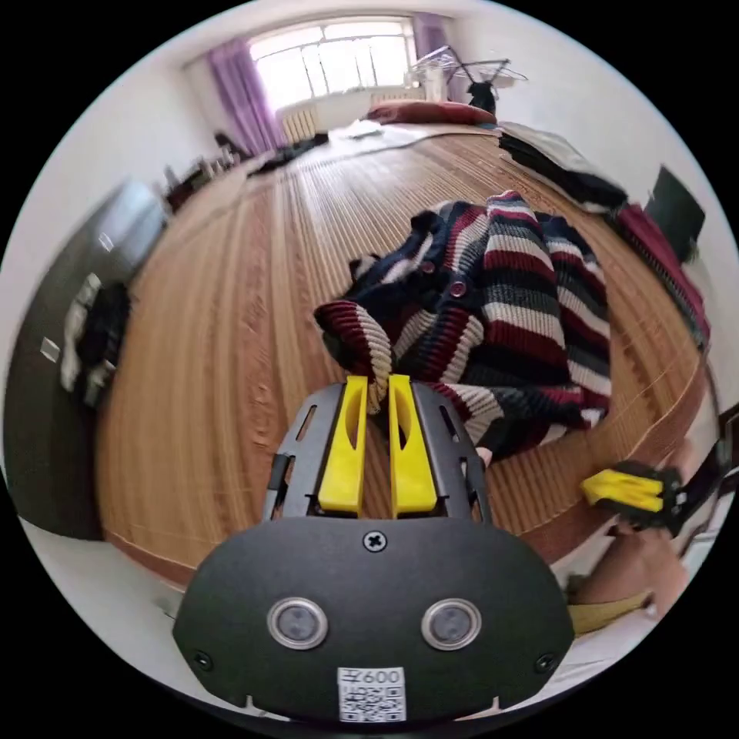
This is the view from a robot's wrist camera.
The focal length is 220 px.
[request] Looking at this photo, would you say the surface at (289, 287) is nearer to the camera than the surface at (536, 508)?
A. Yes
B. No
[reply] B
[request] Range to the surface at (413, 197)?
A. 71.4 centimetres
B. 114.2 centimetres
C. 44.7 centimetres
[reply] C
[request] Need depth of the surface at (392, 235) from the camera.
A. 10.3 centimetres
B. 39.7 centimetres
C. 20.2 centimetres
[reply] B
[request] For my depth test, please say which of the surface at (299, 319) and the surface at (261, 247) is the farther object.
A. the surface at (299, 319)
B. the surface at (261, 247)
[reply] B
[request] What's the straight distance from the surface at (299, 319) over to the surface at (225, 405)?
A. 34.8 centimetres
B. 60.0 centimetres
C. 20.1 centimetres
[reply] C
